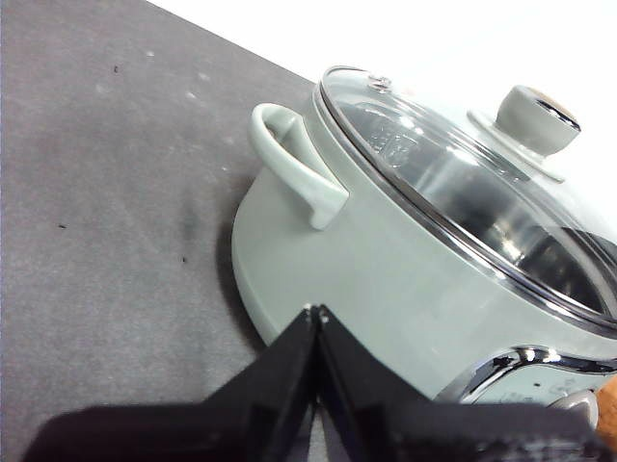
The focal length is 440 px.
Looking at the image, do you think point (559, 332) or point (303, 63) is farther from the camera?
point (303, 63)

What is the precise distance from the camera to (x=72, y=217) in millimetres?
265

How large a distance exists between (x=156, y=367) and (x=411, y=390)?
0.175 metres

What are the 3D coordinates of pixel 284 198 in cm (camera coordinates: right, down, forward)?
(-1.6, -1.7, 22.9)

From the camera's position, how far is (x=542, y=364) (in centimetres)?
18.6

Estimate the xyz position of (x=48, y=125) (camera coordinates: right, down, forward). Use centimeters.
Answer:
(-19.2, -7.7, 31.6)

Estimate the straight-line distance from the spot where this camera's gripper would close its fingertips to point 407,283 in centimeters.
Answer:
7.1

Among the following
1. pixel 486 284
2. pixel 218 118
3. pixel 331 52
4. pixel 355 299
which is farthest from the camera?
pixel 331 52

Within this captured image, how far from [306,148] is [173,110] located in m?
0.262

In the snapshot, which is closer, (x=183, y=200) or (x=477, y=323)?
(x=477, y=323)

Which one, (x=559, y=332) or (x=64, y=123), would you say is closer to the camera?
(x=559, y=332)

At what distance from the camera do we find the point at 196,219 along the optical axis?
0.324 meters

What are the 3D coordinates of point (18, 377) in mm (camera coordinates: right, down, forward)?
(-126, 62, 186)

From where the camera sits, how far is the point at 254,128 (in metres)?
0.201

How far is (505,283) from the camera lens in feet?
0.580

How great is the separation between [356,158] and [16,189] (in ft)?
0.666

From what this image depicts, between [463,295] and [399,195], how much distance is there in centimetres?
4.9

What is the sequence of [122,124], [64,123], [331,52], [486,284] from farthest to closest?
1. [331,52]
2. [122,124]
3. [64,123]
4. [486,284]

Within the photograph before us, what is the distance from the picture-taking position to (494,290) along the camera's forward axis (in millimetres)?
178

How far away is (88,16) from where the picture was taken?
1.596 feet

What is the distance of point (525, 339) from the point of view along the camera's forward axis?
184mm

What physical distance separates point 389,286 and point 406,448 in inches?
5.70

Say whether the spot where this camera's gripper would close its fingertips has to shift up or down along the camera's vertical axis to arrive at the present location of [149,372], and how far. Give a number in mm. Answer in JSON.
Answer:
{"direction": "down", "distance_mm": 43}

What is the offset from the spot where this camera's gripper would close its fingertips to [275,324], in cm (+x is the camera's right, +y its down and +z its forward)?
(-2.2, 2.3, 10.1)

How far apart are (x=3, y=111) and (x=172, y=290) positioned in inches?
7.07

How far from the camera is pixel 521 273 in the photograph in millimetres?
177

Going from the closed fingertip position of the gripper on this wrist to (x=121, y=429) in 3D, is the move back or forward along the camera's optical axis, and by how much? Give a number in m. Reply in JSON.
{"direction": "back", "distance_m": 0.079}
